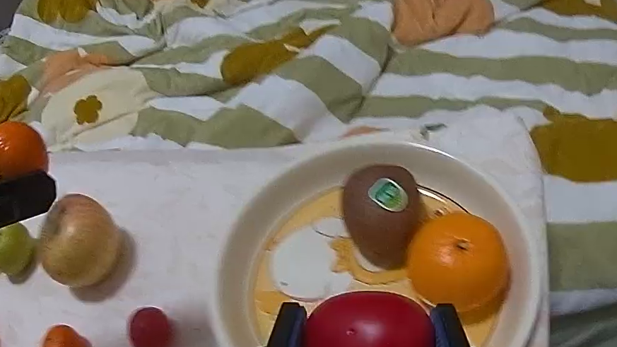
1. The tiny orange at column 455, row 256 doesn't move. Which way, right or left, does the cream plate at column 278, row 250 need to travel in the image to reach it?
right
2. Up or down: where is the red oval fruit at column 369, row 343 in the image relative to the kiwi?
down
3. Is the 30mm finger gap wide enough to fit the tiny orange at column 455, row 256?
no
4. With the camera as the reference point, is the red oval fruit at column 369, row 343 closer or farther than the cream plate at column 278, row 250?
closer
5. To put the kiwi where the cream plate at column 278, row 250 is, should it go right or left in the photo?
left
